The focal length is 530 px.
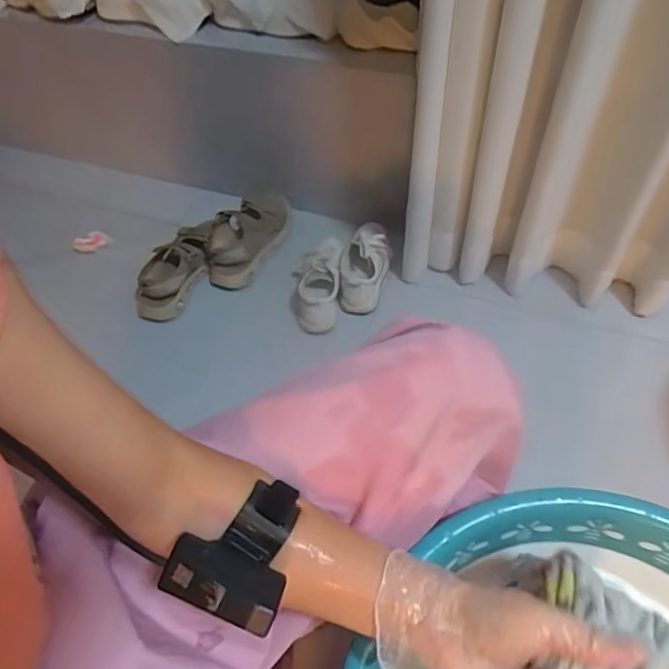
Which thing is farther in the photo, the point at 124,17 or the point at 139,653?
the point at 124,17

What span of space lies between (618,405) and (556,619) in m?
0.705

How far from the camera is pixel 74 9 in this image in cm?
106.4

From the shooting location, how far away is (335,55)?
93.0 centimetres

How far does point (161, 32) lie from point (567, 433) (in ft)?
3.530

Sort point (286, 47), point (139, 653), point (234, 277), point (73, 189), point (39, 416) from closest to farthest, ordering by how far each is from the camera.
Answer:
point (39, 416)
point (139, 653)
point (286, 47)
point (234, 277)
point (73, 189)

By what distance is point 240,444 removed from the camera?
39.5 cm

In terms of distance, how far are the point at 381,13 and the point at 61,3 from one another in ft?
2.200

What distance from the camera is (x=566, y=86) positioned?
0.913 metres

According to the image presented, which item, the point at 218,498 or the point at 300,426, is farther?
the point at 300,426

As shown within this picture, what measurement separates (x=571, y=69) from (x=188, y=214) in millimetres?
853

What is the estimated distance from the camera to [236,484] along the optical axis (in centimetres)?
35.4

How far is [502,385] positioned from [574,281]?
72.5cm

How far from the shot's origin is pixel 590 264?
3.149 feet

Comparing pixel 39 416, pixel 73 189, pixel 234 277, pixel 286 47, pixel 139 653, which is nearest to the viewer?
pixel 39 416

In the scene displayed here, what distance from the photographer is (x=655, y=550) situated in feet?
1.434

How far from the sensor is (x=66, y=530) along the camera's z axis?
1.179ft

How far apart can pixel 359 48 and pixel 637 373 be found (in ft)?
2.400

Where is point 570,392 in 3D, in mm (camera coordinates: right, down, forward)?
(421, 103, 943)

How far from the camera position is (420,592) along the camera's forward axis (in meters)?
0.336

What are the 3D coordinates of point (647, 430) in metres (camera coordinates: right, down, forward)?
(0.520, 0.159, 0.880)

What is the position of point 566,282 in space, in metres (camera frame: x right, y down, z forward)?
(0.454, -0.103, 1.040)

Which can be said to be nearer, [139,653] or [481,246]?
[139,653]
